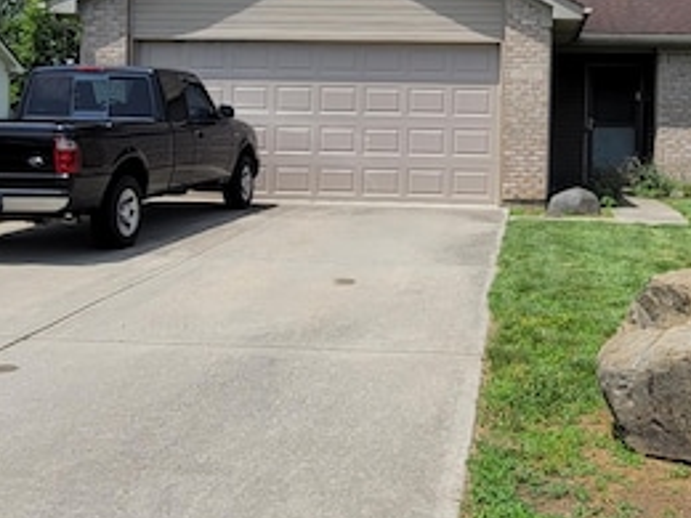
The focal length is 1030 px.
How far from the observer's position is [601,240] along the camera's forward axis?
36.9 ft

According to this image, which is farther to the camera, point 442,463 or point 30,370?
point 30,370

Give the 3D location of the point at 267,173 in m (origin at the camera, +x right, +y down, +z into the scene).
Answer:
(-1.13, -1.28, 15.44)

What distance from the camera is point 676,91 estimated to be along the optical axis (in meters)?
17.5

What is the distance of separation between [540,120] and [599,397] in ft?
30.6

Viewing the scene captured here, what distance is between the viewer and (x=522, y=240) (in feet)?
37.0

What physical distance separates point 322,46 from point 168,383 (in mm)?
9693

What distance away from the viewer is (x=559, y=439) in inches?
196

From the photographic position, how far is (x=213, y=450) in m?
5.05

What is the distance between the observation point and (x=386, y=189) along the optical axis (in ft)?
49.4

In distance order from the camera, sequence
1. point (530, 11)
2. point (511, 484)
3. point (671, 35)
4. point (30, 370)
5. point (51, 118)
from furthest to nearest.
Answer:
point (671, 35) → point (530, 11) → point (51, 118) → point (30, 370) → point (511, 484)

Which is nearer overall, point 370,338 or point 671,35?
point 370,338

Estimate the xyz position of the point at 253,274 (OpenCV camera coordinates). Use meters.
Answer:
(-0.79, 0.12, 9.31)

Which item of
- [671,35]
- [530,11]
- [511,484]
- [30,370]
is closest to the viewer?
[511,484]

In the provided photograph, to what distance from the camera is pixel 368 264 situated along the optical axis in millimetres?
9850

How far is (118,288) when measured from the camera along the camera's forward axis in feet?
28.8

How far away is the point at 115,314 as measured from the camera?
7.83 metres

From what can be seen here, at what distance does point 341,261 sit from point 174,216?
13.0 ft

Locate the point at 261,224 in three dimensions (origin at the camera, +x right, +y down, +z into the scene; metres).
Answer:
(-0.98, -0.44, 12.60)

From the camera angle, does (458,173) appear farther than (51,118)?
Yes

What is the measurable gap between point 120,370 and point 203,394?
74 centimetres

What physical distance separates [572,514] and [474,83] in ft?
36.5

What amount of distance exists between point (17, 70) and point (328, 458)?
36239 mm
